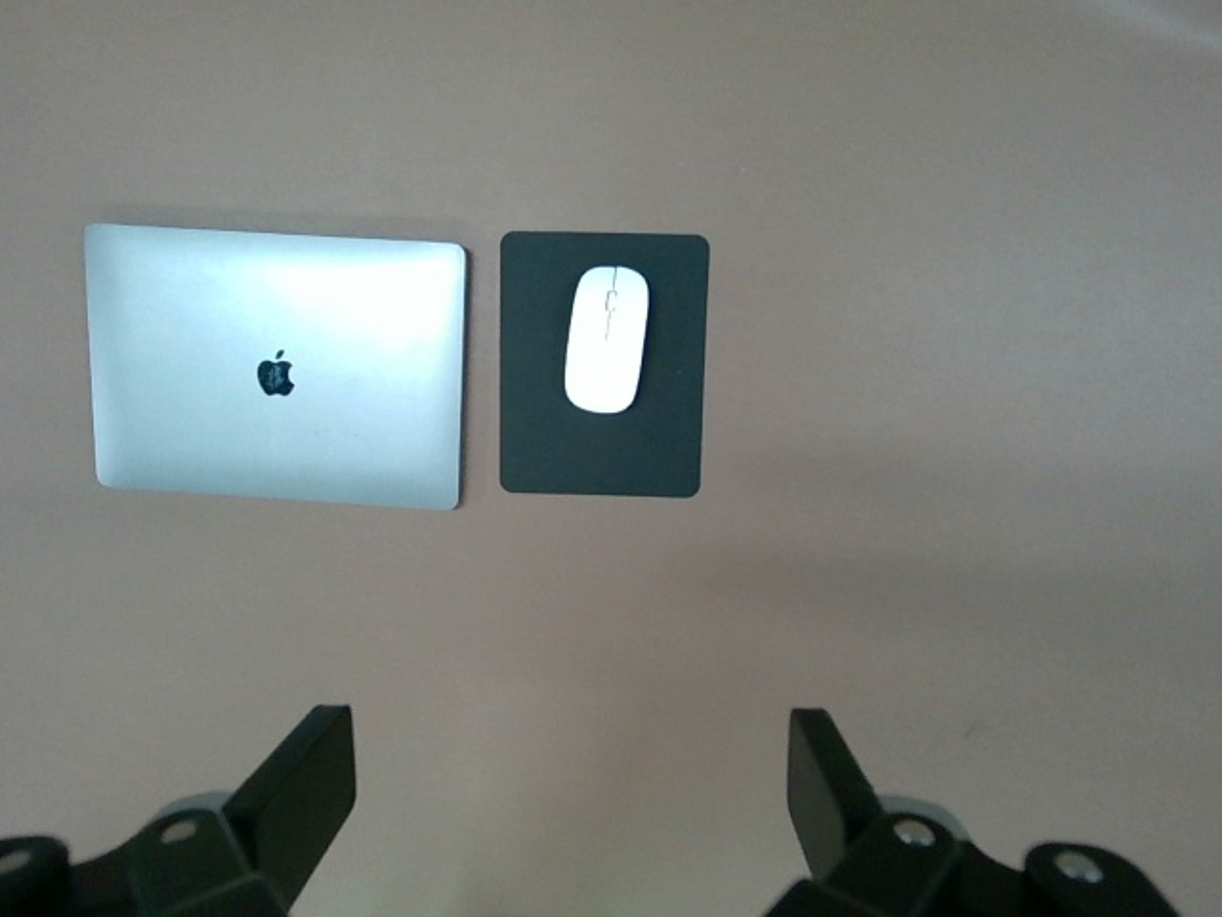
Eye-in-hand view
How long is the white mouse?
11.1cm
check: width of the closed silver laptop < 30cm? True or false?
true
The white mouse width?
5.7cm
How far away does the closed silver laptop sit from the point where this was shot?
59.8cm
